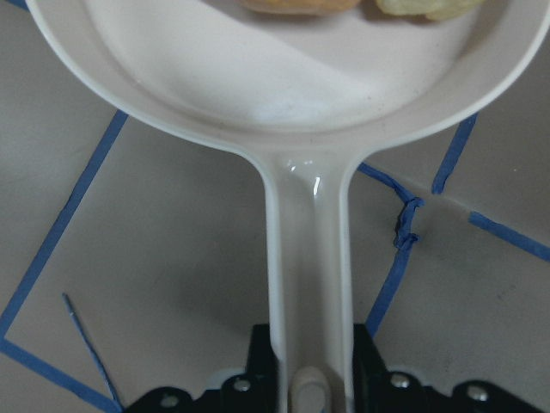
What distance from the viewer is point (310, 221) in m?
0.157

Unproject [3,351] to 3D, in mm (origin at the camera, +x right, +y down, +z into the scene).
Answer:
(-197, 103, 285)

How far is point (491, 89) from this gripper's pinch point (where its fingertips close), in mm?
134

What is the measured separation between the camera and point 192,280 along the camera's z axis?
28.9cm

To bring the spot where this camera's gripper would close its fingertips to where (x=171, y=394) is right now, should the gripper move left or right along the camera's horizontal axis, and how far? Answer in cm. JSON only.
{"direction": "left", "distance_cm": 4.1}

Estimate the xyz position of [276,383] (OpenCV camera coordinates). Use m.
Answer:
(0.000, 0.058, 0.133)

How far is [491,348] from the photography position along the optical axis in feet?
0.916

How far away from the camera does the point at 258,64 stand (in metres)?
0.212

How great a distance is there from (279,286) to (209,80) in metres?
0.118

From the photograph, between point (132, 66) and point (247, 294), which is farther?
point (247, 294)

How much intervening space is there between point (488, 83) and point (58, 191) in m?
0.290

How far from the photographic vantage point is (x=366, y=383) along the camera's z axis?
4.88 inches

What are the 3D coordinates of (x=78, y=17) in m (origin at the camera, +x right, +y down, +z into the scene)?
(-0.088, -0.084, 0.176)

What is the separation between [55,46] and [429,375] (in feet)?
0.953

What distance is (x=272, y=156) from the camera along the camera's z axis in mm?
158

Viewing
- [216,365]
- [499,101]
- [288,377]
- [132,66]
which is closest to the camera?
[288,377]

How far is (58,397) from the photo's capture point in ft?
0.919

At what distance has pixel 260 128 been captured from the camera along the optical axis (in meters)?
0.207

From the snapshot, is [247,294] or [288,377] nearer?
[288,377]

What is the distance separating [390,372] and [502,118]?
0.256 meters

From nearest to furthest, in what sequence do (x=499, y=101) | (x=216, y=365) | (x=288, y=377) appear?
(x=288, y=377), (x=216, y=365), (x=499, y=101)

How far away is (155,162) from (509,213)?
0.264m

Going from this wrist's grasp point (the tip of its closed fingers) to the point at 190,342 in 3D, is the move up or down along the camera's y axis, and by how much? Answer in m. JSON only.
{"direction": "down", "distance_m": 0.038}

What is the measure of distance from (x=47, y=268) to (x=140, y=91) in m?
0.176

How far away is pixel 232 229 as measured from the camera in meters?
0.293

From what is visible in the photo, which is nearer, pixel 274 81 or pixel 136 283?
pixel 274 81

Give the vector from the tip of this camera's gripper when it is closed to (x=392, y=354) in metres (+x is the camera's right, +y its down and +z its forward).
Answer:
(0.068, 0.045, 0.120)
